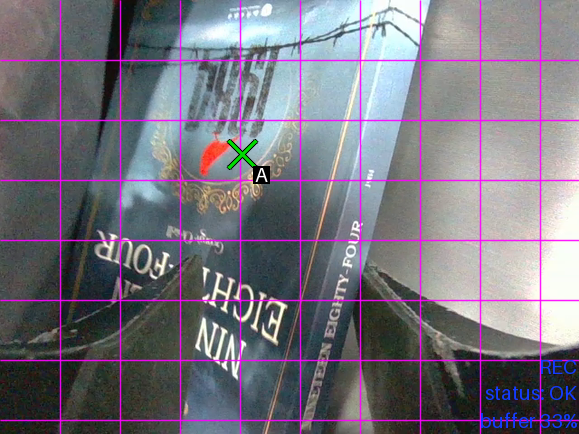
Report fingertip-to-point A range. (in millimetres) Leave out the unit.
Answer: 44
